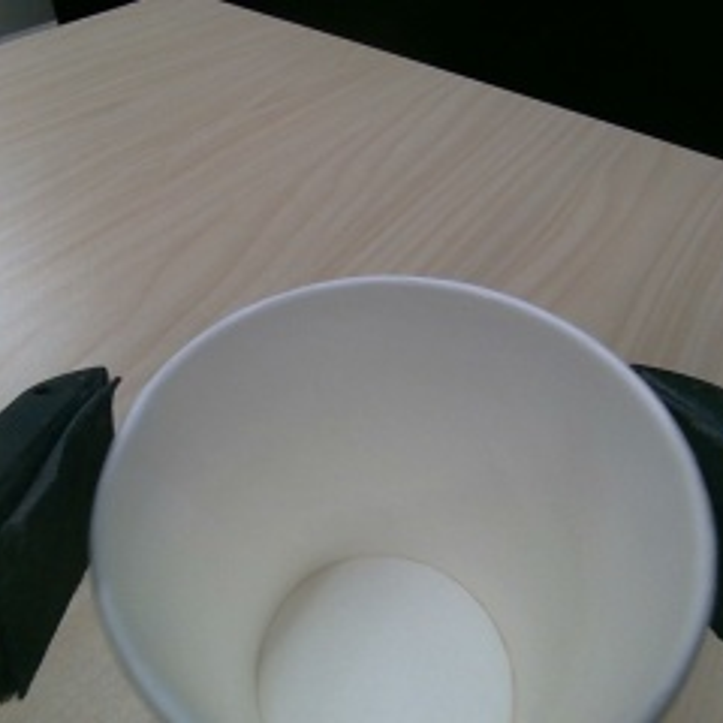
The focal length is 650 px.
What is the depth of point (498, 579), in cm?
11.2
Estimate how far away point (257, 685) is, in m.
0.118
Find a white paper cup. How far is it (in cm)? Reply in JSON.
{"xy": [402, 537], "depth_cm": 12.8}
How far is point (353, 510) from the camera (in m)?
0.119
